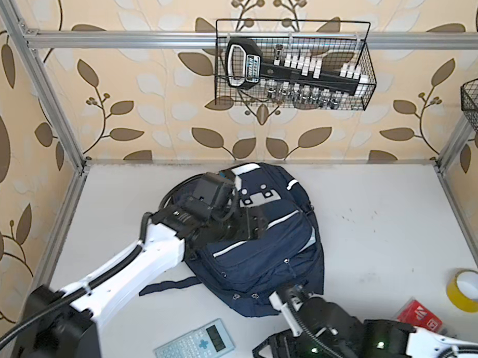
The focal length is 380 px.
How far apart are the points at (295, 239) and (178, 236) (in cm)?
38.3
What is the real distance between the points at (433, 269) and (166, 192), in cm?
70.8
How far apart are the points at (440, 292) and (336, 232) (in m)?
0.296
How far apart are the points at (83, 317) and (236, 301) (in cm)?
45.8
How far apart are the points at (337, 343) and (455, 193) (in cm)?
86.0
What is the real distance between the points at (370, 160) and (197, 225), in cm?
84.5
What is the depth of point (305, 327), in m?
0.563
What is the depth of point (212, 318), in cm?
90.3
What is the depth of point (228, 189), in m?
0.661
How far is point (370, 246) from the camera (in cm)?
105.3
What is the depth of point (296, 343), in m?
0.666
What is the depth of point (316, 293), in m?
0.938
